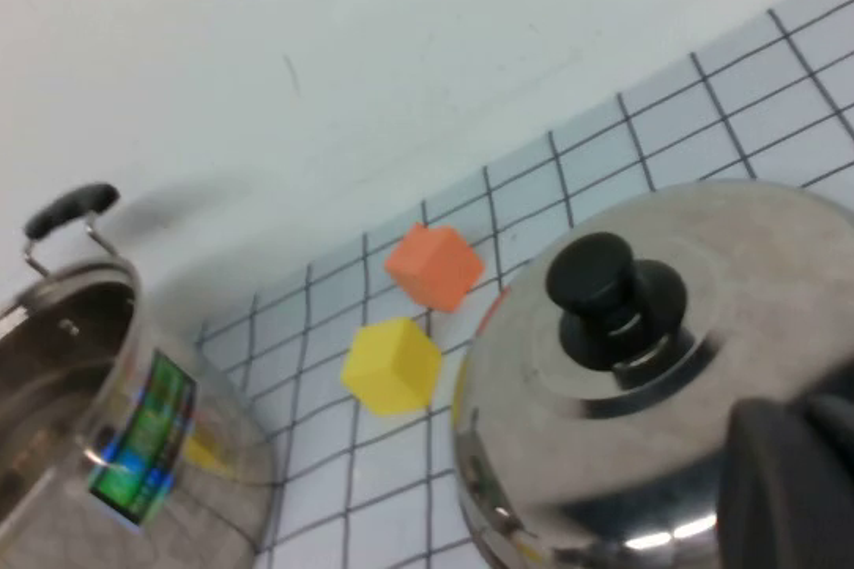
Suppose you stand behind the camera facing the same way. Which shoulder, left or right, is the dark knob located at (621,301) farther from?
left
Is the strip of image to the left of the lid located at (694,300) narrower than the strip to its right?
no
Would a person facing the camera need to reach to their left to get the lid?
yes
